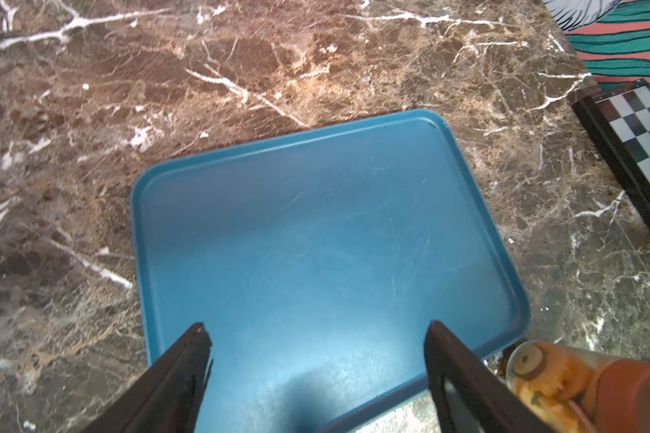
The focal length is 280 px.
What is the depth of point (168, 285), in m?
0.252
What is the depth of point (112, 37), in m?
0.326
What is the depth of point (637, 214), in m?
0.396
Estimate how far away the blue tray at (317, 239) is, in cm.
29.1
